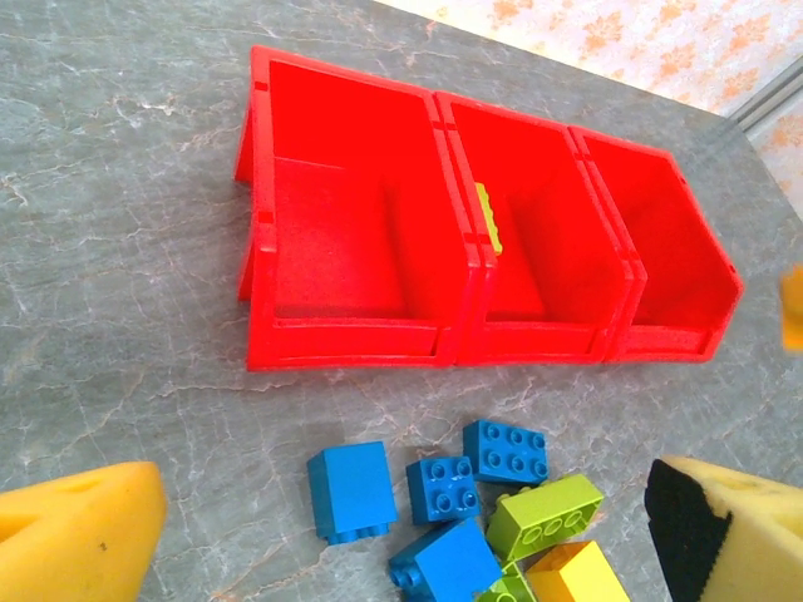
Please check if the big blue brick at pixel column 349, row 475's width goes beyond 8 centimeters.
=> No
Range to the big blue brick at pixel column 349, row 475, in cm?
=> 23.8
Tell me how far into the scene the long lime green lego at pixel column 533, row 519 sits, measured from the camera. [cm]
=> 26.0
